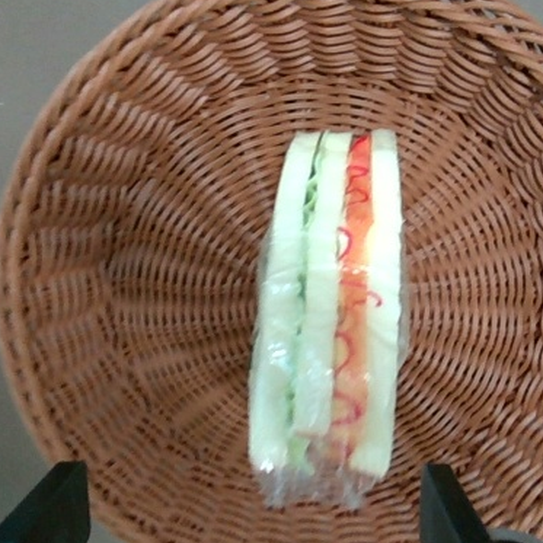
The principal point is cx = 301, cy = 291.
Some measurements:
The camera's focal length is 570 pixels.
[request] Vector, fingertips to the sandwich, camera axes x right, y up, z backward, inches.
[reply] (0.8, 1.7, -1.1)
